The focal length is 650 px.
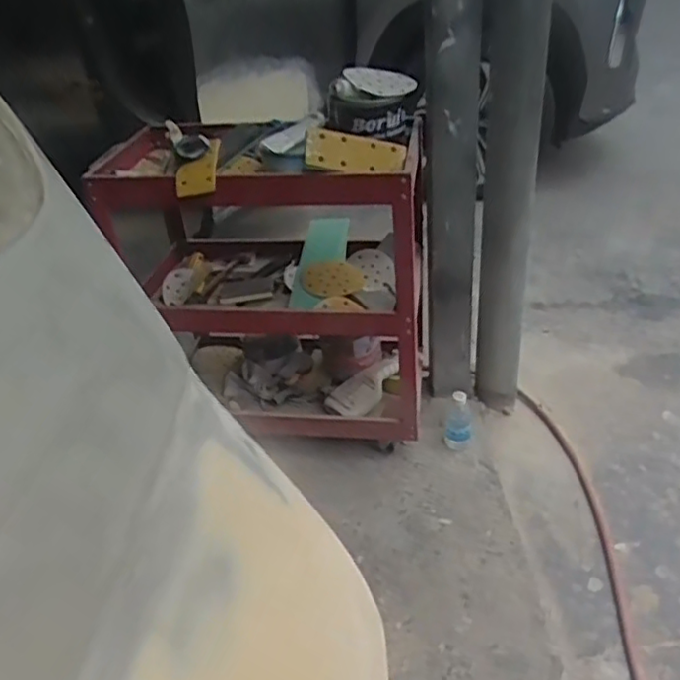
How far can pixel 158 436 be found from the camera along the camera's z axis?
1.200 ft

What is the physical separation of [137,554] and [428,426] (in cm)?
148.6

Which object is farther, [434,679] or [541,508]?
[541,508]

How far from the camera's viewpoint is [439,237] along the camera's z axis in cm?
153.0

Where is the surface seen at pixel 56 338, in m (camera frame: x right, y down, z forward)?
(-0.134, -0.001, 0.309)

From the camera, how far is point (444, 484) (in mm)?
1560

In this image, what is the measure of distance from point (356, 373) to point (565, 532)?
2.049ft

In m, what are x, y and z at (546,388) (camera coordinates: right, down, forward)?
(0.589, 0.139, 1.856)

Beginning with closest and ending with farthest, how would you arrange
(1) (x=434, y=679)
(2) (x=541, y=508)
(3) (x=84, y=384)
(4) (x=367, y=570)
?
(3) (x=84, y=384) → (1) (x=434, y=679) → (4) (x=367, y=570) → (2) (x=541, y=508)

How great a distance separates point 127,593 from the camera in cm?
29.6

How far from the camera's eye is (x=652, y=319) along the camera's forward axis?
6.969 ft

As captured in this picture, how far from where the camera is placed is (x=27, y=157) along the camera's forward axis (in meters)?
0.357

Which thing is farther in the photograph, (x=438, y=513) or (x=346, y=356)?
(x=346, y=356)

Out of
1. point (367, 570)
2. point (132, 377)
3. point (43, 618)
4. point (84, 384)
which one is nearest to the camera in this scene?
point (43, 618)

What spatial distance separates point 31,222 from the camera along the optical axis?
329 mm

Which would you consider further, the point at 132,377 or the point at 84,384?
the point at 132,377

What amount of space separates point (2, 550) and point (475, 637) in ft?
3.861

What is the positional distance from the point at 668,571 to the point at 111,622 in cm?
137.5

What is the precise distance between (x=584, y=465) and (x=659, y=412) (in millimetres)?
309

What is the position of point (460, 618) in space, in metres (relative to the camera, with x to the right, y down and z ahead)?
(0.236, 0.545, 1.273)

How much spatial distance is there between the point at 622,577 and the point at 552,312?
1.062 m

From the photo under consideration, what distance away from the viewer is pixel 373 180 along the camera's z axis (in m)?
1.233

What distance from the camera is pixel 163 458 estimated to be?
36.2cm
